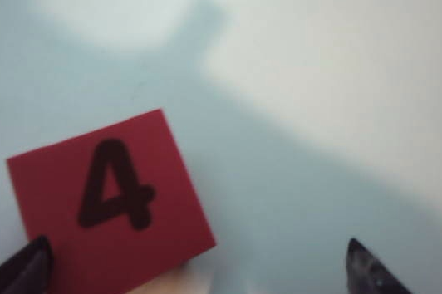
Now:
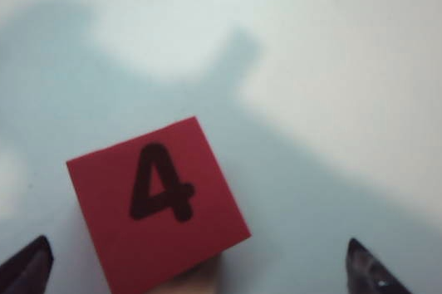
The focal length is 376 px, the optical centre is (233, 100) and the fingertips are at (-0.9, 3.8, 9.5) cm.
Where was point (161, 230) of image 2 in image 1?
[115, 240]
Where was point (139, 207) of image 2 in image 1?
[89, 213]
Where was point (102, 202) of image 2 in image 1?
[47, 207]
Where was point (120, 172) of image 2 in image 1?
[69, 173]
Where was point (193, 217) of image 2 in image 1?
[151, 224]
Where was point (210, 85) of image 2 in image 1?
[172, 61]
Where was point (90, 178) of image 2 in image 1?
[34, 179]
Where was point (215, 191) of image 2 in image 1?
[178, 191]
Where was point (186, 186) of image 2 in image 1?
[145, 189]
